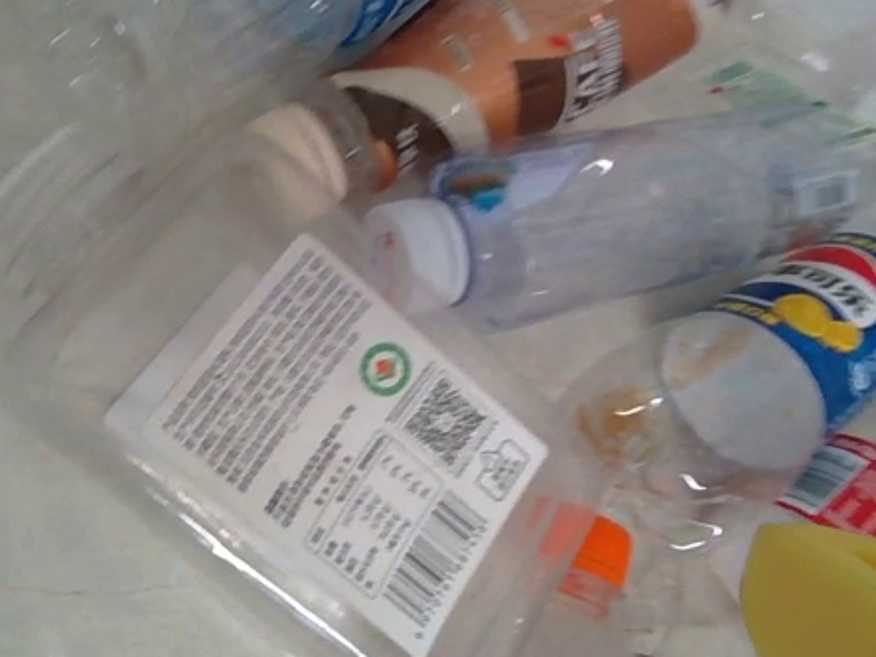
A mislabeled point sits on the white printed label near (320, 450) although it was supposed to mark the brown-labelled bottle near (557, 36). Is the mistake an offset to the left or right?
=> Left.
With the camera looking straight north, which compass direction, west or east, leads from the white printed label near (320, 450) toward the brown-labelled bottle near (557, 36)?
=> East.
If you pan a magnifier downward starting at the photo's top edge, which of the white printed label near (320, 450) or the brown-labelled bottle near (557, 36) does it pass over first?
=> The brown-labelled bottle.
